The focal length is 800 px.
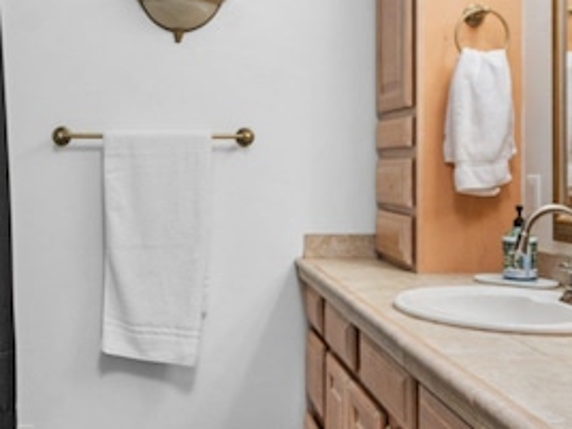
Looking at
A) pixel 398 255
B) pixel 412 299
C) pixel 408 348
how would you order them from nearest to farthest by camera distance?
pixel 408 348, pixel 412 299, pixel 398 255

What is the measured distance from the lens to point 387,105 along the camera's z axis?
103 inches

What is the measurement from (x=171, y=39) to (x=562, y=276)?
1.39 m

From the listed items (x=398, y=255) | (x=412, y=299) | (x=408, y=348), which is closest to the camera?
(x=408, y=348)

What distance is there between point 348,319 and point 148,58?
116 centimetres

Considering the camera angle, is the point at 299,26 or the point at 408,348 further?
the point at 299,26

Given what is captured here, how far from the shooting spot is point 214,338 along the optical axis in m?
2.73

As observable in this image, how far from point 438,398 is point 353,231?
1.42 m

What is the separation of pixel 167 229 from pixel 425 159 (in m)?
0.85

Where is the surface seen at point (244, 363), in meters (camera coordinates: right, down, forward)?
(-0.15, 0.50, 2.76)

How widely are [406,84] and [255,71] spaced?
20.6 inches

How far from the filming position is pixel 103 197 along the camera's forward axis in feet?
8.63

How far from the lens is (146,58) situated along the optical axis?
8.61 ft

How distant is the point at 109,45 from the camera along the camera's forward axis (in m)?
2.61

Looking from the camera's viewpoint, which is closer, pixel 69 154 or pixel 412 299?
pixel 412 299

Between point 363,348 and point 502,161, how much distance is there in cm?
76

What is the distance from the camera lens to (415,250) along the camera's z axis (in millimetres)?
2434

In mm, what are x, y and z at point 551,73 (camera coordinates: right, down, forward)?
(719, -389, 2260)

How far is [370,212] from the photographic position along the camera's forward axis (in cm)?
278

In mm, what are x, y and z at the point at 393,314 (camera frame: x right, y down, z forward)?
(223, 210, 1746)

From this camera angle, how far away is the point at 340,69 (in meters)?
2.73

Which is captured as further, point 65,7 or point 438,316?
point 65,7

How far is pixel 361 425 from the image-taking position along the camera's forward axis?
1.95m
